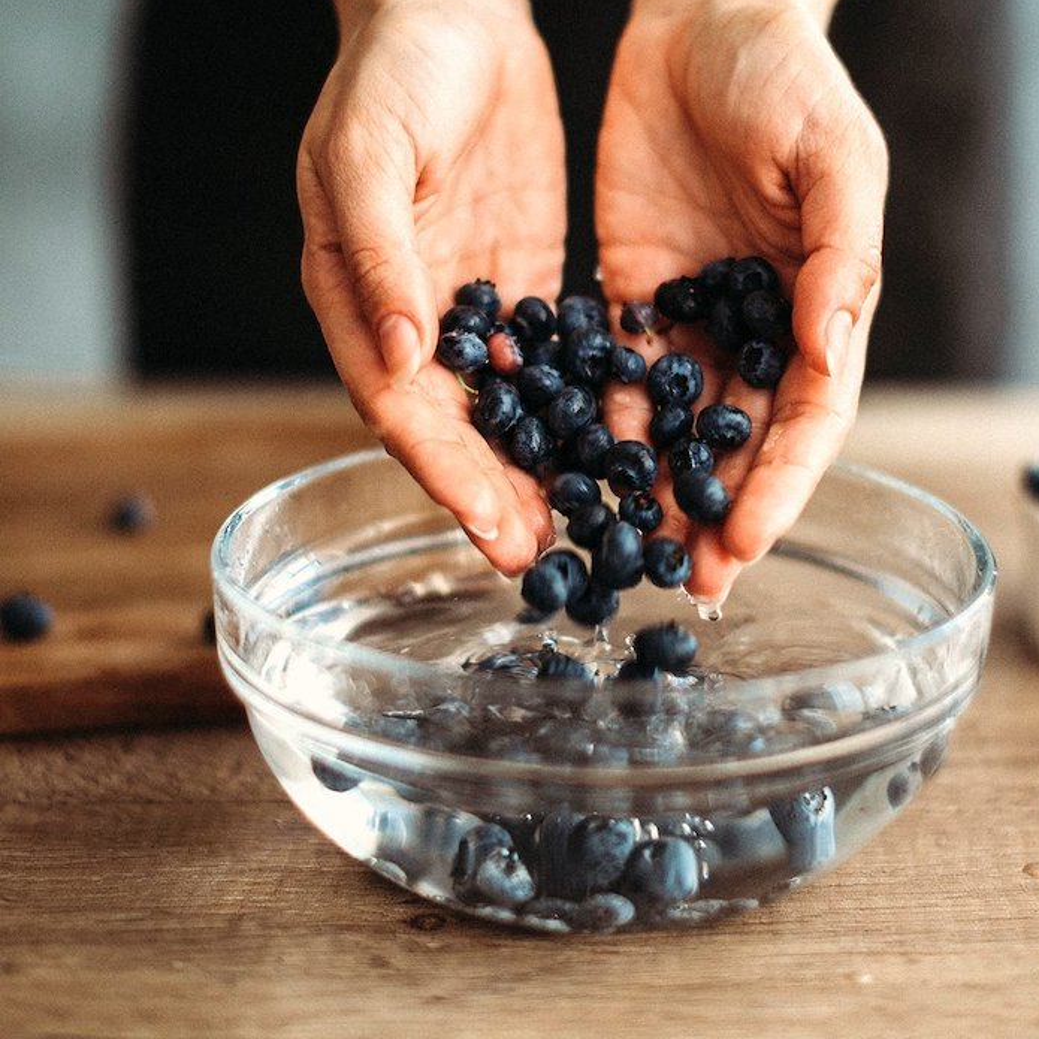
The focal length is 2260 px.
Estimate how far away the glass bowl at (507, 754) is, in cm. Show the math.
Edge pixels: (216, 657), (979, 681)
Real span: about 16.6 cm
Span in pixels = sqrt((979 - 216)^2 + (681 - 657)^2) = 763 px
Depth = focal length * real span / span in pixels = 2260 * 16.6 / 763 = 49.2 cm
